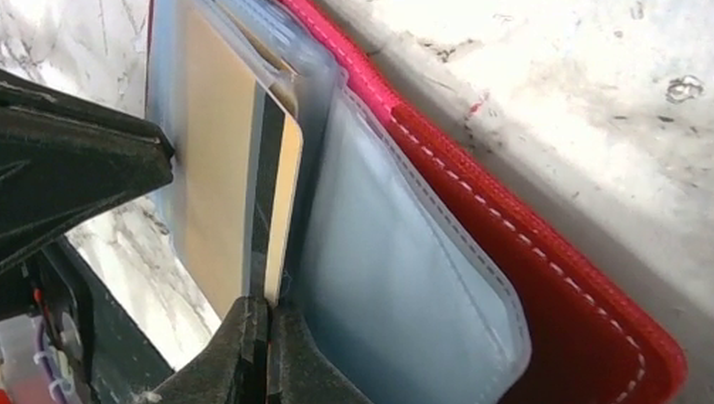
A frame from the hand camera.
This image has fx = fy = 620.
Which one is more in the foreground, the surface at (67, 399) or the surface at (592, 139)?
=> The surface at (592, 139).
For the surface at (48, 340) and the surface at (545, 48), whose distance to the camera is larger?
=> The surface at (48, 340).
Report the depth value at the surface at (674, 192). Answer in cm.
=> Roughly 8.6 cm.
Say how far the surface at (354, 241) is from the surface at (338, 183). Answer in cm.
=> Roughly 1.2 cm.
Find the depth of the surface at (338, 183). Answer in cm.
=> Roughly 12.3 cm.
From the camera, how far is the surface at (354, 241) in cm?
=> Roughly 12.2 cm.
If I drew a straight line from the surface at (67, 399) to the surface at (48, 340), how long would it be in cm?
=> Roughly 5.1 cm.
